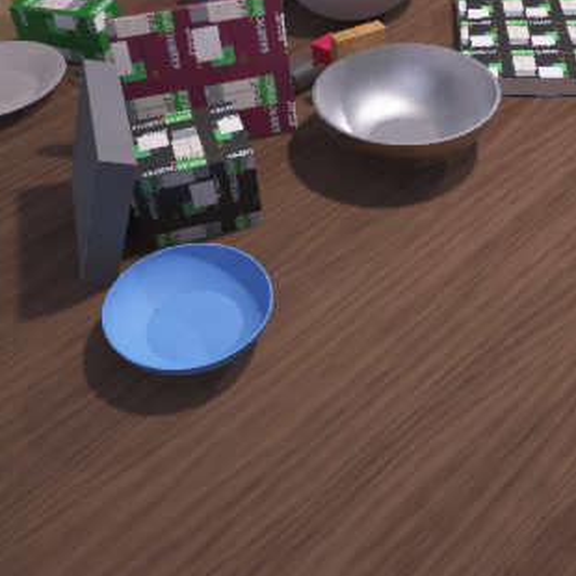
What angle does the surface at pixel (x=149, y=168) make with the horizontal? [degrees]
2
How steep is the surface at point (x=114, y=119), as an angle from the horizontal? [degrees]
22
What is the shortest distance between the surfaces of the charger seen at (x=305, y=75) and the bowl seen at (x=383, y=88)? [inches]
2.1
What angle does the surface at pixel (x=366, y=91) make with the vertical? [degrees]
41
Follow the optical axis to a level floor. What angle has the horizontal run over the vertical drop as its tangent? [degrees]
44
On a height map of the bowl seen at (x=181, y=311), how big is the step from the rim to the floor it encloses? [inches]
1.0
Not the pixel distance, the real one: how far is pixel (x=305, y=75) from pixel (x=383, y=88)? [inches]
3.1
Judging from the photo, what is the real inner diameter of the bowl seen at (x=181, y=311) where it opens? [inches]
4.5
